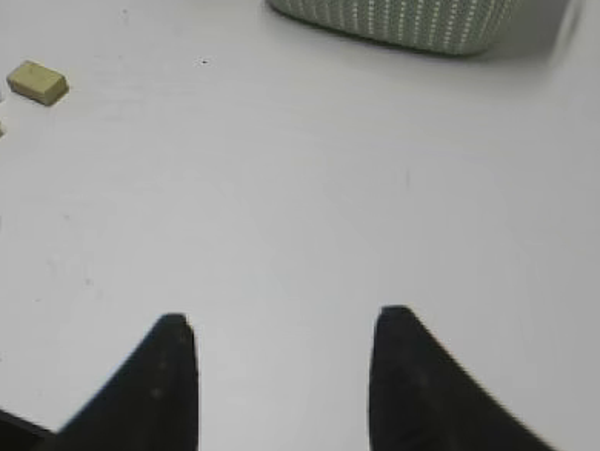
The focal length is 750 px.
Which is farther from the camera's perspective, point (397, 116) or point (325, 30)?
point (325, 30)

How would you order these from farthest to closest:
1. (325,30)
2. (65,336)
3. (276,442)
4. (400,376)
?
(325,30) → (65,336) → (276,442) → (400,376)

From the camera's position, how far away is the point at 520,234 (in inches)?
16.21

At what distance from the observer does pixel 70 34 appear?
52.9 centimetres

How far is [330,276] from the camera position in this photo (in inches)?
15.65

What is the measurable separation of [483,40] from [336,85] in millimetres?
100

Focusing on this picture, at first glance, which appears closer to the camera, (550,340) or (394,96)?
(550,340)

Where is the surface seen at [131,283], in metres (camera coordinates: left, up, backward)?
(0.089, -0.031, -0.398)

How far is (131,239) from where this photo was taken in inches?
16.38

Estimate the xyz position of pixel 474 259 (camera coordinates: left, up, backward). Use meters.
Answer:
(-0.093, -0.018, -0.402)

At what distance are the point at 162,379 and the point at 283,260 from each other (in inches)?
12.20

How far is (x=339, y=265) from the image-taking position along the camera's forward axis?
0.40m

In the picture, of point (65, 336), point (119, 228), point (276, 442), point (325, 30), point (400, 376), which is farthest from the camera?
point (325, 30)

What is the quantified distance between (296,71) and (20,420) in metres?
0.27

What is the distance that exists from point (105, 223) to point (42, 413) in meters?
0.11

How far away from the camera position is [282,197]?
432 mm

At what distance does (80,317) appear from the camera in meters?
0.39

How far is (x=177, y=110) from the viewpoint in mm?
480

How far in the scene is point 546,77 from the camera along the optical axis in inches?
19.27

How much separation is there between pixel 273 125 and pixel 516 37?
0.18 meters

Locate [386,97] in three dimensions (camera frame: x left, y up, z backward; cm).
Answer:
(-5.6, 8.2, -48.2)

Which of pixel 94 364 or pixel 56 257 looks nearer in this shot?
pixel 94 364

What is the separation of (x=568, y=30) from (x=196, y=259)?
0.30m
